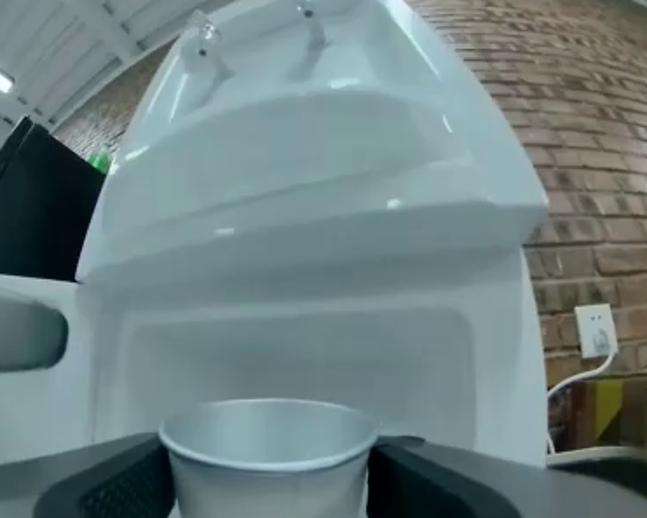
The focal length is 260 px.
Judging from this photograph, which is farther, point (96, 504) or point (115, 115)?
point (115, 115)

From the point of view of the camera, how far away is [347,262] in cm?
14.6

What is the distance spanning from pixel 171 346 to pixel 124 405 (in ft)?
0.214

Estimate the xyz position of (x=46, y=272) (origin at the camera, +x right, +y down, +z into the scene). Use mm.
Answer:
(-830, 3, 536)

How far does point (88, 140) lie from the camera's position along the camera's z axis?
1.113 metres

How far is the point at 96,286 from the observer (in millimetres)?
158

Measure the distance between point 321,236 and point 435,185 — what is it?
5.6 centimetres

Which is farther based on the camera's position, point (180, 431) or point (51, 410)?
point (51, 410)

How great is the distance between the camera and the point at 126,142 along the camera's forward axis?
212 millimetres

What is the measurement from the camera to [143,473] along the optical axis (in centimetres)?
4.5

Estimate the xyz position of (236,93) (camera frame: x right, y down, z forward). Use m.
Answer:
(-0.080, -0.171, 0.243)

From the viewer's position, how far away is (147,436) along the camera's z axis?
0.183 ft

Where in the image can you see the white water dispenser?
[311, 201]

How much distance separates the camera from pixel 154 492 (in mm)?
47

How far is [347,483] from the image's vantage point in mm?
56

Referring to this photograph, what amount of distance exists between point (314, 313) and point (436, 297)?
0.212ft

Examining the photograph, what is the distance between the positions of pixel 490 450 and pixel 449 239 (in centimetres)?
10.5

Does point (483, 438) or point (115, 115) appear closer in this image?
point (483, 438)
